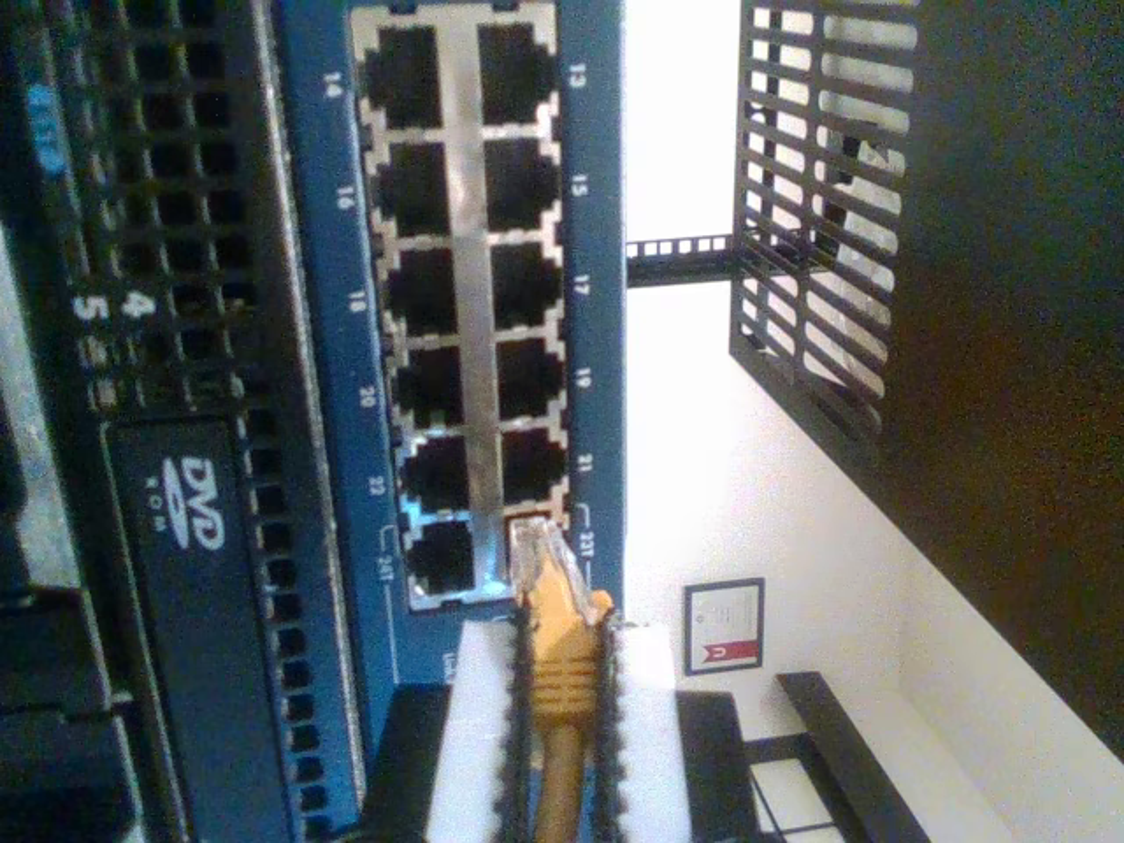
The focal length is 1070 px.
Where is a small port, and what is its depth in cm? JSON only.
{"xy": [529, 367], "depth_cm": 15.6}
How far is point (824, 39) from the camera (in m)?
0.440
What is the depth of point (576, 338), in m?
0.155
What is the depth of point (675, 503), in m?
3.122
